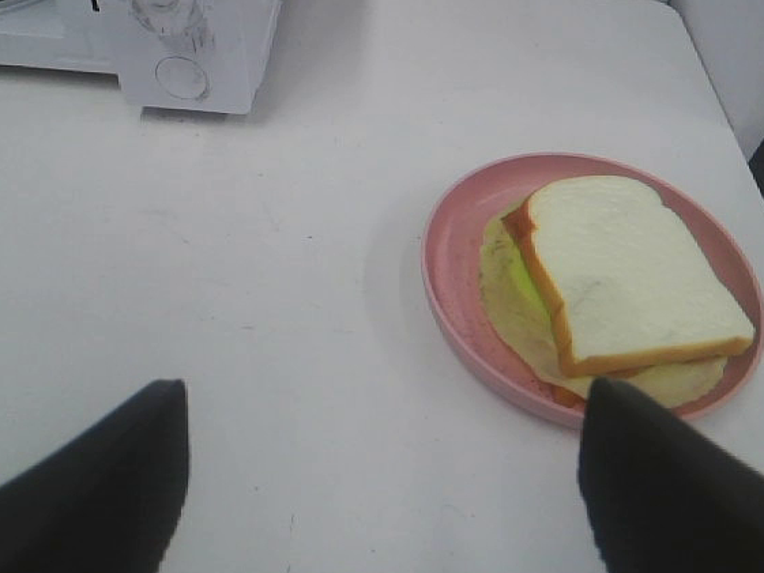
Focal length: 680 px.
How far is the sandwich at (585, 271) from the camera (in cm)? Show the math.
Actual size ≈ 14.8 cm
Opposite edges: (533, 193), (676, 405)
Size in the image = √((676 - 533)² + (405 - 193)²) = 256 px
Depth = focal length × actual size / size in the image = 680 × 14.8 / 256 = 39.3 cm
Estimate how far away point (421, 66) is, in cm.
59.6
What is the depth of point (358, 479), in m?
0.36
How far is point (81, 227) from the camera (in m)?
0.46
